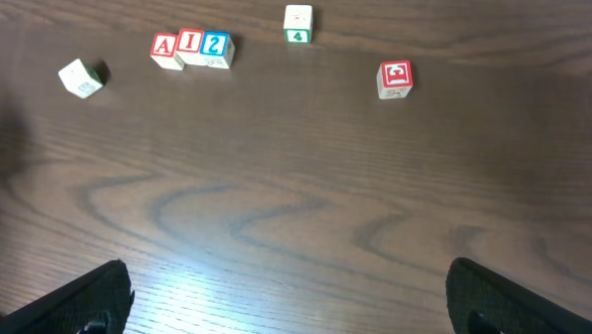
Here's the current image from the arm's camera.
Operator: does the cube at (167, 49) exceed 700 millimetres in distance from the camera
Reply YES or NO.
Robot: NO
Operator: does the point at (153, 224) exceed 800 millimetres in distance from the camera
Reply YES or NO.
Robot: NO
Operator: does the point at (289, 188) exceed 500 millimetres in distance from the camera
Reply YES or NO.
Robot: NO
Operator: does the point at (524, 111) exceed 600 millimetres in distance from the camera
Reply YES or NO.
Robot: NO
